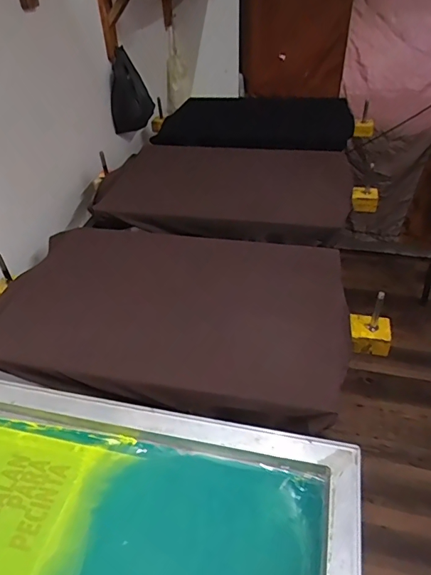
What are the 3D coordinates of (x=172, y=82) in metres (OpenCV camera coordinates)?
(-0.181, -0.860, 1.824)

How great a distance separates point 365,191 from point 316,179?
0.204 metres

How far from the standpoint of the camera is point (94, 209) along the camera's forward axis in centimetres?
110.5

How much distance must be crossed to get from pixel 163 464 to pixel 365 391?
4.181 feet

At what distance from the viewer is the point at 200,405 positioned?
2.194ft

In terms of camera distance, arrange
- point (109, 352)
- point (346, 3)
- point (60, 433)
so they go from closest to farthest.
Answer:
point (60, 433), point (109, 352), point (346, 3)

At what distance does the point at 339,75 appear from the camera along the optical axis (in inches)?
62.08

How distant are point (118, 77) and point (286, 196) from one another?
0.654 metres

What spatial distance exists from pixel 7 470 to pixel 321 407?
1.442 feet

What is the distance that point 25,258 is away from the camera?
1.164m

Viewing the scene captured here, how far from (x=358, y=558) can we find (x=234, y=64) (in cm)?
184.2

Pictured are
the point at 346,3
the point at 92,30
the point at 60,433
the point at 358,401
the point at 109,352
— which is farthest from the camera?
the point at 358,401

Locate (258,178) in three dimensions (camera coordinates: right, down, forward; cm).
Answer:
(13.9, -35.2, 139.9)

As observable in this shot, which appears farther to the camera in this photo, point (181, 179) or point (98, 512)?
point (181, 179)

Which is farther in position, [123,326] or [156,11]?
[156,11]

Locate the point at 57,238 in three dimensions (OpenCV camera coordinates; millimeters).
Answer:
(-373, -117, 1024)

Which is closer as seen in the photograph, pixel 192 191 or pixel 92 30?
pixel 92 30

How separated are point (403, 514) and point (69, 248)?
1.250 meters

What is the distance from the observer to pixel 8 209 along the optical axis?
1131 millimetres

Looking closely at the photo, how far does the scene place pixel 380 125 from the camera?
247.6 cm

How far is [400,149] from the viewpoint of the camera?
1710 mm

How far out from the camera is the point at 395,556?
122.6 cm

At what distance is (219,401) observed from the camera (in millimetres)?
660
